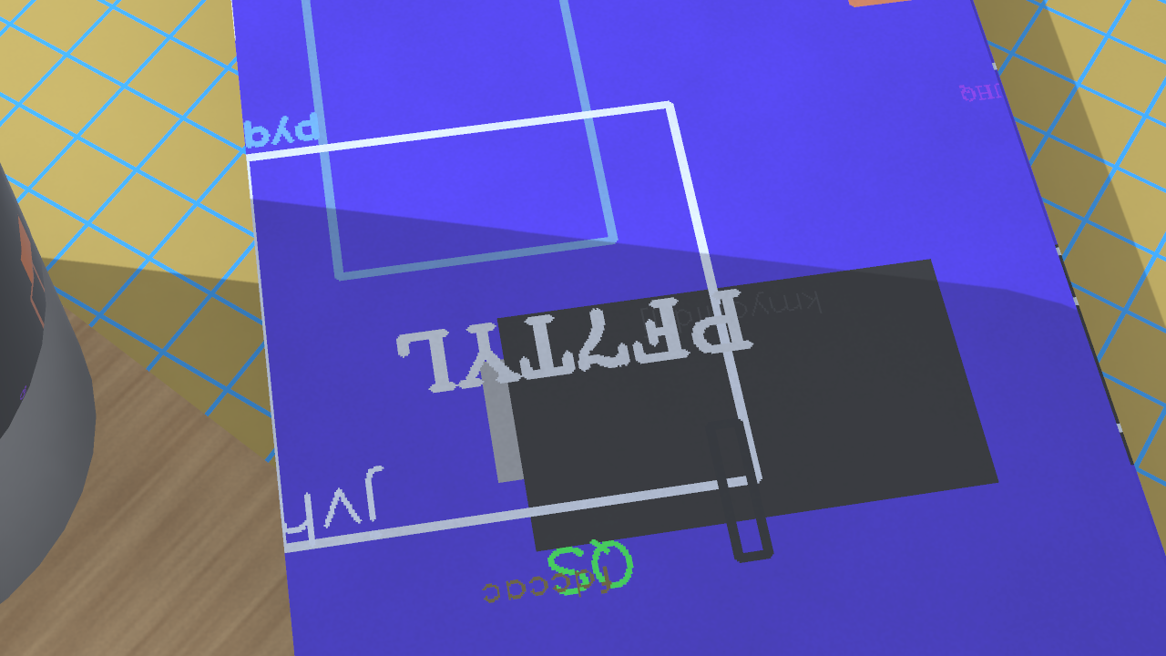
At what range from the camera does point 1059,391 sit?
317mm

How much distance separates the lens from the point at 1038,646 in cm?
29.4

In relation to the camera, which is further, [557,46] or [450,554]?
[557,46]

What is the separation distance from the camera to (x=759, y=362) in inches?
12.54

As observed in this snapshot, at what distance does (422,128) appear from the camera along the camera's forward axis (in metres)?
0.341

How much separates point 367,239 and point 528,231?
0.028 m

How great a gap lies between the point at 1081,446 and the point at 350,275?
12.7cm

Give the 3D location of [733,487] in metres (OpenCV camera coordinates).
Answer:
(0.025, 0.026, 0.307)

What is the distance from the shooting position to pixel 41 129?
0.376 metres

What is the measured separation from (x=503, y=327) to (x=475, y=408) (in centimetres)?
1.6

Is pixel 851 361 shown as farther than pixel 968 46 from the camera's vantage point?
No

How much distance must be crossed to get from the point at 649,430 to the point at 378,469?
0.045 meters

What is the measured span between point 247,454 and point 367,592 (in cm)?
5.5

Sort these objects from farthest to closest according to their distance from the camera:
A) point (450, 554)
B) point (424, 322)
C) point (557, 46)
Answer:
point (557, 46)
point (424, 322)
point (450, 554)

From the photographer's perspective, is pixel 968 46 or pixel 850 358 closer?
pixel 850 358

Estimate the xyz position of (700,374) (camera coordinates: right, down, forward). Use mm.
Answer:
(20, 8, 317)

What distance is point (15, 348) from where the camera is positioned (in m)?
0.293

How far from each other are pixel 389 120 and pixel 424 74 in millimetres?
12

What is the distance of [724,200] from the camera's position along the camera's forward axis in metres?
0.335

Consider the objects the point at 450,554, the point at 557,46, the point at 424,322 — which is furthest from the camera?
the point at 557,46

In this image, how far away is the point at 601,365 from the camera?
1.042 feet

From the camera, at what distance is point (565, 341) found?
0.320 meters

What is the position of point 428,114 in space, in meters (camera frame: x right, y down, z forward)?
(-0.028, -0.039, 0.343)
